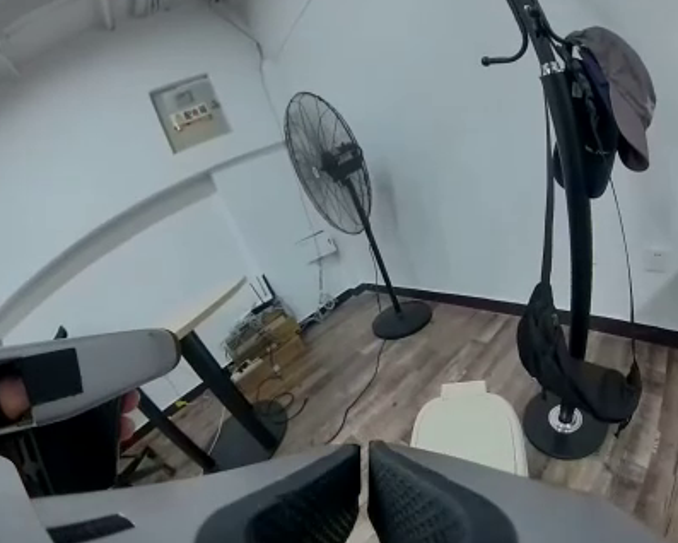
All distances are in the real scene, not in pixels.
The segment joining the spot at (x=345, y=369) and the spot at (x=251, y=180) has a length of 5 feet.
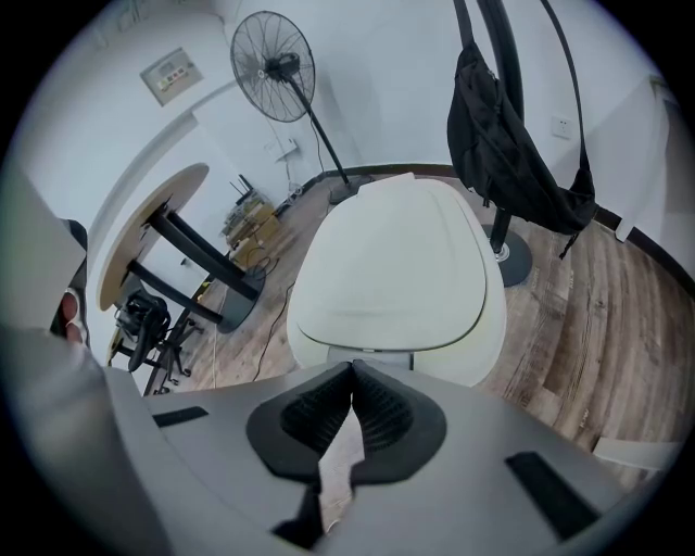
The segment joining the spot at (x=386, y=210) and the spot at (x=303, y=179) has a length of 7 feet.
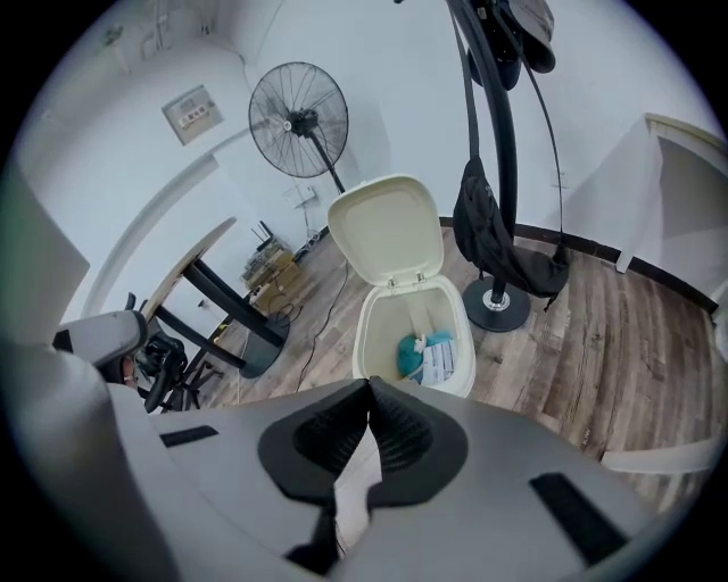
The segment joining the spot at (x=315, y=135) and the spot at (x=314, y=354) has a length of 5 feet.
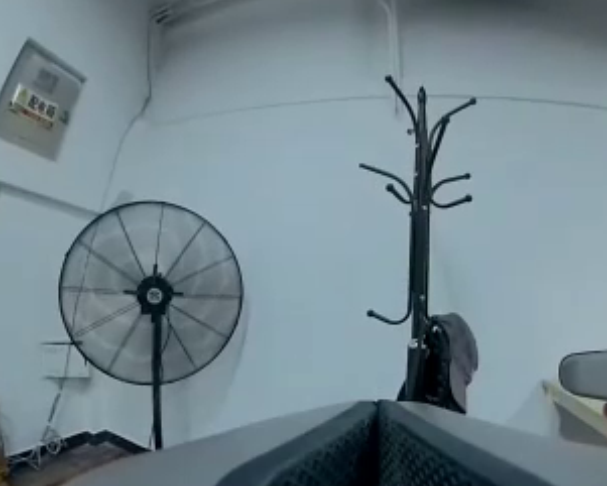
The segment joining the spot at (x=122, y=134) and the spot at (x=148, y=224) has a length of 4 feet.
